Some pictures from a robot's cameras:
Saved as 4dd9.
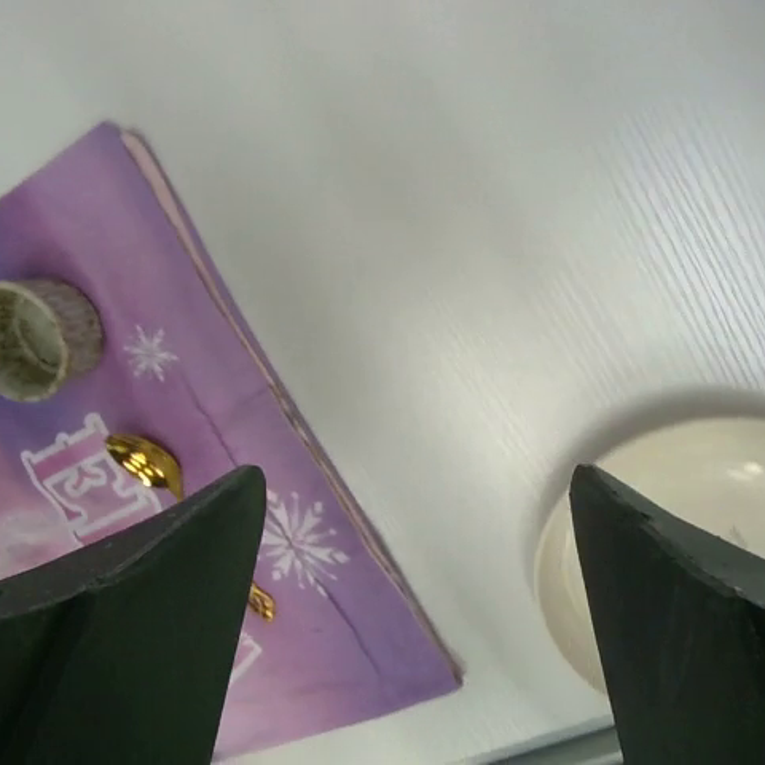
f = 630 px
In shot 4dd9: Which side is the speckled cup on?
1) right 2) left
2
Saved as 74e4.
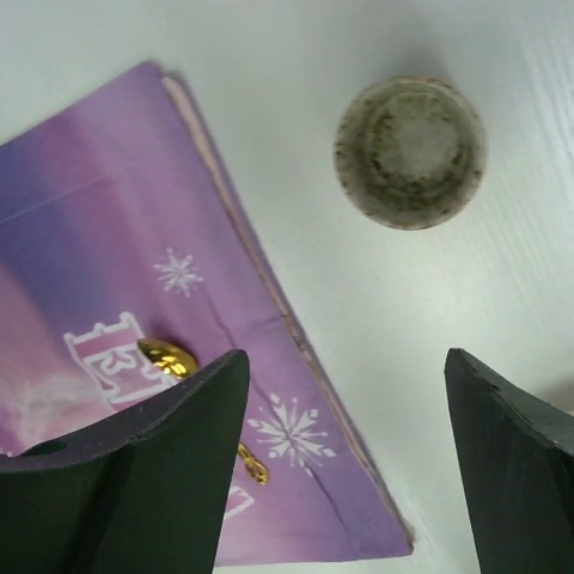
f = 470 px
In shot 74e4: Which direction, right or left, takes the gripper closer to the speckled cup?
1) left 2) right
2
